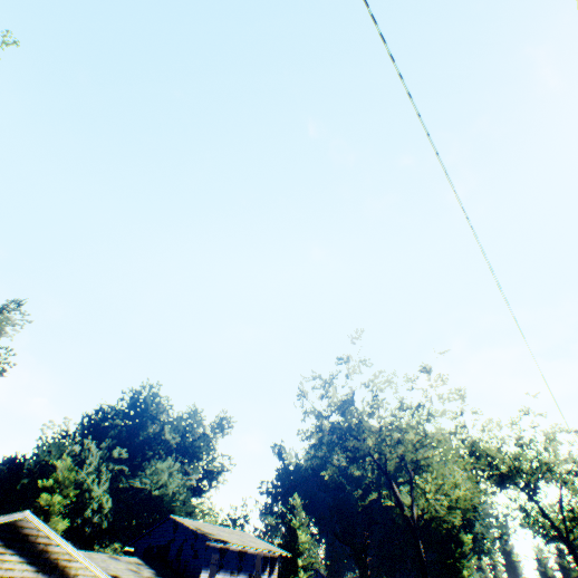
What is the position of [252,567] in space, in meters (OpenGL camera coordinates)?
(-3.40, -26.38, -34.96)

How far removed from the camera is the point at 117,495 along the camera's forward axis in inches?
2042

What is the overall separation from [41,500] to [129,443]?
1472 centimetres

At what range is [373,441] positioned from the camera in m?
36.3

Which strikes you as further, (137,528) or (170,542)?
(137,528)

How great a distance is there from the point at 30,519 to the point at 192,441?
42.1 meters

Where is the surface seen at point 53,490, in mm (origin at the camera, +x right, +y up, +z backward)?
(-24403, -20813, -37939)

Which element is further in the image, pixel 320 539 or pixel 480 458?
pixel 320 539

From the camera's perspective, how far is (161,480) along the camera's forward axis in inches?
1725

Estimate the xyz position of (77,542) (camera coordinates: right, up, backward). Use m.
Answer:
(-27.38, -32.87, -47.77)

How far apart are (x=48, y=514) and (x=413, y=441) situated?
121 feet

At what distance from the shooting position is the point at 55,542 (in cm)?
1737

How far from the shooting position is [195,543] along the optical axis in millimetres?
32554

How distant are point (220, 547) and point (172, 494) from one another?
44.9ft

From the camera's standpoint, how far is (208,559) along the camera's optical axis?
104ft

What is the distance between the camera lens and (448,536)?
71.5 metres

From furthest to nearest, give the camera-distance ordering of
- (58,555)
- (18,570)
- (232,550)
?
1. (232,550)
2. (58,555)
3. (18,570)

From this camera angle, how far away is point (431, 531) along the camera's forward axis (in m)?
73.1

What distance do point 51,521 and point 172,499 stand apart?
12241 millimetres

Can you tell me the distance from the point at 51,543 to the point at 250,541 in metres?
24.5

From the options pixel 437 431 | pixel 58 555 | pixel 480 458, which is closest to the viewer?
pixel 58 555

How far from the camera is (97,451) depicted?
48.2m

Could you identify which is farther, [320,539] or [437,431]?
[320,539]
